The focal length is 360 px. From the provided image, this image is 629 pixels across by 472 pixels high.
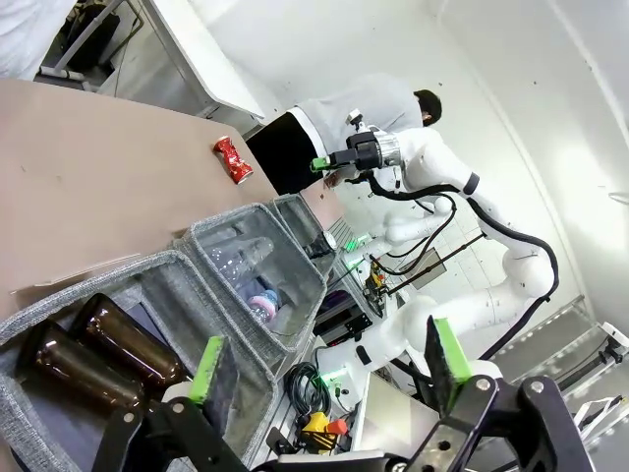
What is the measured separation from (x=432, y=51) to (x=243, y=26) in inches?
64.54

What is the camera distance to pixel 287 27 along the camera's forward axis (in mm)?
2421

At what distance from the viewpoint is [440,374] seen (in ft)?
0.39

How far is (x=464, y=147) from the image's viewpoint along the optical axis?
110.93 inches

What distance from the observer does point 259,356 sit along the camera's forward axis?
440mm

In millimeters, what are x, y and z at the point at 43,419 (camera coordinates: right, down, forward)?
(-227, 149, 209)

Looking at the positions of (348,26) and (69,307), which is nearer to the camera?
(69,307)

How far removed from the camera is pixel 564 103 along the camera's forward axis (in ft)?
5.90

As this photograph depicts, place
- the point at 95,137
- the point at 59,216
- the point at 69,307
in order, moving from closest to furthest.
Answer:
the point at 69,307
the point at 59,216
the point at 95,137

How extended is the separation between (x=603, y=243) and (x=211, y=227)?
2.94 meters

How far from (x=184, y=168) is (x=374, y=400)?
866 mm

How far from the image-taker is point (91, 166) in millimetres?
439

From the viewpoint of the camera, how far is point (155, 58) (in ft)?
5.86

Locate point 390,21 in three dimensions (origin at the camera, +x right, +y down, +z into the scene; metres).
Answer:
(0.692, -2.002, 2.760)

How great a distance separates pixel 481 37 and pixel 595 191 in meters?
1.43

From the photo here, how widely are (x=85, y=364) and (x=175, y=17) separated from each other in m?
1.52

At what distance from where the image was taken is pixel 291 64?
114.60 inches

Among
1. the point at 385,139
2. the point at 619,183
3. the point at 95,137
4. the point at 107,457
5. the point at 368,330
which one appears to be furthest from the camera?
the point at 619,183

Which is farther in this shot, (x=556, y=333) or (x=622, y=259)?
(x=556, y=333)

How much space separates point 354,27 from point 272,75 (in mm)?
853

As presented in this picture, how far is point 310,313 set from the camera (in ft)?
1.97

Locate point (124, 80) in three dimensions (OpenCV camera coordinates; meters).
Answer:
(-1.202, -1.020, 1.868)
